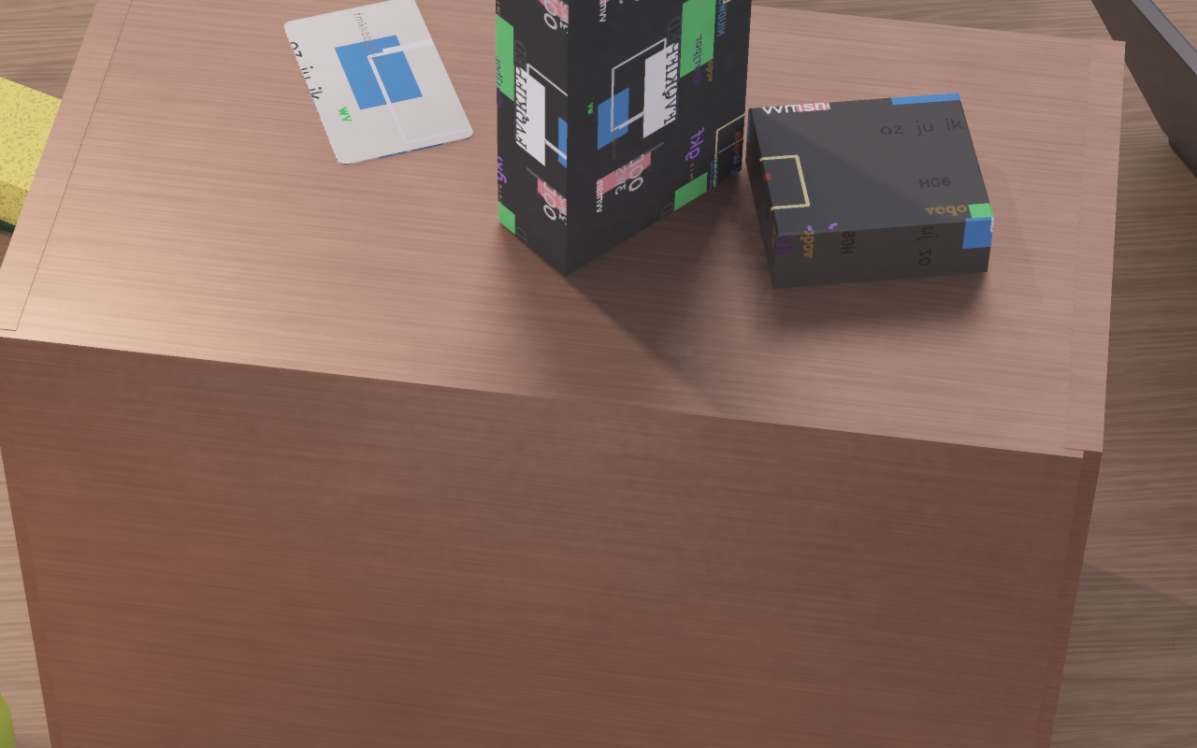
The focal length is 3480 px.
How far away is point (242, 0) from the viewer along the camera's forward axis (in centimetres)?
139.6

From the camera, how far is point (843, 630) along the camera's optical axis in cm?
132.4

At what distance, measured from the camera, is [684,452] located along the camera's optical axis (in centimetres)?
126.2

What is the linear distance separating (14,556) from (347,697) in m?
0.27

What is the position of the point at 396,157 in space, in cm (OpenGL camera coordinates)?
(-7.8, 8.3, -133.5)

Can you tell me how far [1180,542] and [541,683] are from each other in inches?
15.04

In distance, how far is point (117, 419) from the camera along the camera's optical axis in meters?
1.29

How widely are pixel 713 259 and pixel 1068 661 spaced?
0.36m

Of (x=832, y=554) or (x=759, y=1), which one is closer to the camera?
(x=832, y=554)

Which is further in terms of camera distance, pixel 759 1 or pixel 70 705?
pixel 759 1

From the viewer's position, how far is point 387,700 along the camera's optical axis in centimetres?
139.6

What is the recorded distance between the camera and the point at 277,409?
50.25 inches

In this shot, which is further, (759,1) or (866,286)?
(759,1)

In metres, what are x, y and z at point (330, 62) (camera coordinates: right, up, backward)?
(-0.105, 0.123, -1.371)

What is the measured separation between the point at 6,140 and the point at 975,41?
22.24 inches

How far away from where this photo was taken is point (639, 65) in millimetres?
1245

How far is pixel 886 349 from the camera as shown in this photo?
1.27 metres

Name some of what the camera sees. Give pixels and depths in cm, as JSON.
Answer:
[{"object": "card", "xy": [377, 81], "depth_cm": 136.3}]
